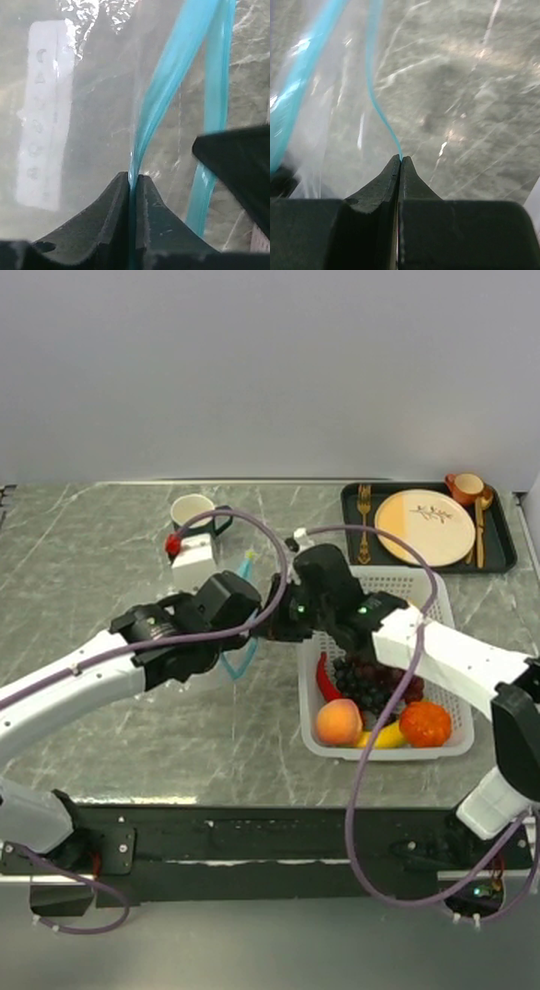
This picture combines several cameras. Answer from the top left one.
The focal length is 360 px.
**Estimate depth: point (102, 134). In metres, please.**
0.336 metres

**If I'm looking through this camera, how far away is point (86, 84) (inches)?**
13.2 inches

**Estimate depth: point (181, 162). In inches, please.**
13.7 inches

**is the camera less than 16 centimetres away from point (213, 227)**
Nope

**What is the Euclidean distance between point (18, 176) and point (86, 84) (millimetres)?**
103 millimetres

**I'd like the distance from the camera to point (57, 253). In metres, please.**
0.070 metres

